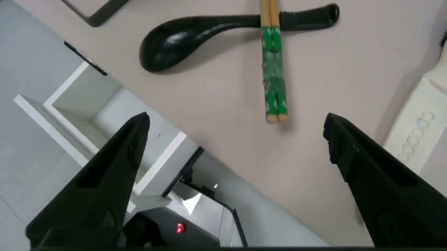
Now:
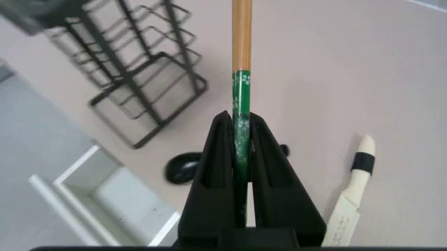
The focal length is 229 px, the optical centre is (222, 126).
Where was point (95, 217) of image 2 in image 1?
[92, 140]
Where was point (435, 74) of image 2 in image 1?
out of view
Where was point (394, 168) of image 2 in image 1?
out of view
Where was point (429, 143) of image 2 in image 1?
out of view
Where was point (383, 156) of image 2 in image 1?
out of view
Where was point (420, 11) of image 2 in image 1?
out of view
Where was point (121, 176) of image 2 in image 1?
[123, 100]
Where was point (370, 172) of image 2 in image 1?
out of view
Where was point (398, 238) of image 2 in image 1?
out of view
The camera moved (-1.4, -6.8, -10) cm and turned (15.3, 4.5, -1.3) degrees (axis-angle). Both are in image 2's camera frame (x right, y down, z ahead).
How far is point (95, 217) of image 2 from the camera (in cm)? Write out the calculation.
In image 1: (92, 140)
Lens distortion: small
Corrected for the turn = (92, 140) rotated by (-15.3, -4.5, 1.3) degrees = (58, 203)
Shift in x = 58 - 95 = -37 px
Pixels from centre = 58 - 222 = -164 px
Depth = (focal length * move right - pixels from centre * move ahead) / shift = (229 * (-1.4) - (-164) * (-10)) / (-37) = (-320.6 - 1640) / (-37) = -1960.6 / (-37) = 53.0 cm
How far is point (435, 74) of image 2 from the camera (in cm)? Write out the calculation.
In image 1: out of view, so can't triangulate
Depth by eye ~ 37.6 cm
